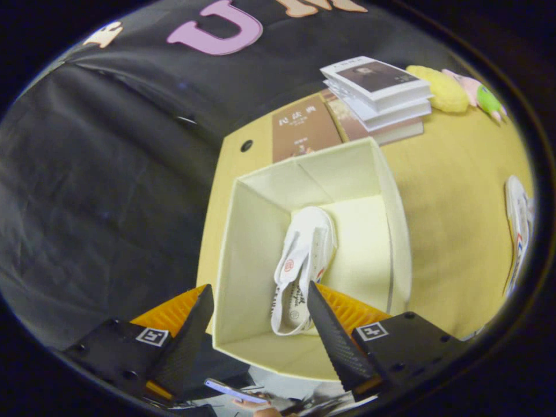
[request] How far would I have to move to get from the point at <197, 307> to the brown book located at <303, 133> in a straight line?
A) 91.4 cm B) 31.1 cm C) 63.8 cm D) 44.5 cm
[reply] D
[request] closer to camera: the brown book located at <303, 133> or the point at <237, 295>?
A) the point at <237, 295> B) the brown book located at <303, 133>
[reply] A
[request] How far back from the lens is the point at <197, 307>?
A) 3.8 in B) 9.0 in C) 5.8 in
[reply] A
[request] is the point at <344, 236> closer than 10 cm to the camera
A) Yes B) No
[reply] B
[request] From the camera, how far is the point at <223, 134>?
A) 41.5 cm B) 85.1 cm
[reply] B
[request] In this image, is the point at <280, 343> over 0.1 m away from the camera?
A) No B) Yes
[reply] B
